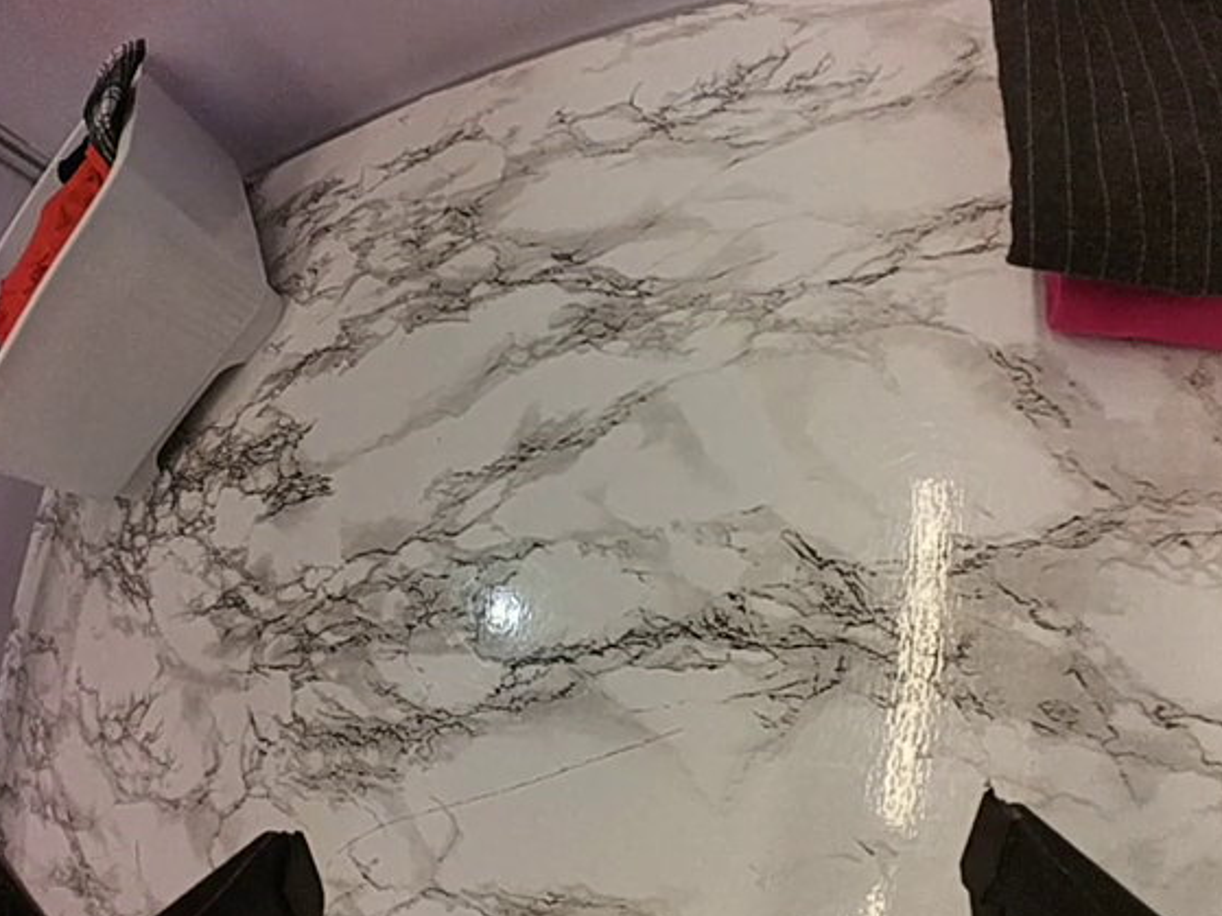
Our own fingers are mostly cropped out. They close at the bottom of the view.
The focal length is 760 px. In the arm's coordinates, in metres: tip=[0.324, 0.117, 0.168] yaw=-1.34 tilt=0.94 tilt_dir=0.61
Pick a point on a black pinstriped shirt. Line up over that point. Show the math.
Black pinstriped shirt: pixel (1166, 103)
Where the gripper would land: (842, 824)
Error right in the picture: about 0.153 m
Error up in the picture: about 0.193 m
Picture right, in the arm's axes = (cos(yaw), sin(yaw)) = (cos(-1.34), sin(-1.34)) = (0.229, -0.973)
Picture up, in the arm's axes = (-sin(yaw), cos(yaw)) = (0.973, 0.229)
Move = error right * picture right + error up * picture up = 0.153 * (0.229, -0.973) + 0.193 * (0.973, 0.229) = (0.223, -0.105) m
New position = tip + move = (0.324, 0.117) + (0.223, -0.105) = (0.547, 0.012) m
Length of the move = sqrt(0.223^2 + (-0.105)^2) = 0.246 m
Lined up before the move (within 0.02 m)? 0.246 >= 0.02, so no
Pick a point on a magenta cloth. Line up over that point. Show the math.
Magenta cloth: pixel (1083, 309)
Where the gripper would land: (842, 824)
Error right in the picture: about 0.109 m
Error up in the picture: about 0.155 m
Picture right, in the arm's axes = (cos(yaw), sin(yaw)) = (cos(-1.34), sin(-1.34)) = (0.229, -0.973)
Picture up, in the arm's axes = (-sin(yaw), cos(yaw)) = (0.973, 0.229)
Move = error right * picture right + error up * picture up = 0.109 * (0.229, -0.973) + 0.155 * (0.973, 0.229) = (0.176, -0.071) m
New position = tip + move = (0.324, 0.117) + (0.176, -0.071) = (0.500, 0.046) m
Length of the move = sqrt(0.176^2 + (-0.071)^2) = 0.190 m
Lined up before the move (within 0.02 m)? 0.190 >= 0.02, so no
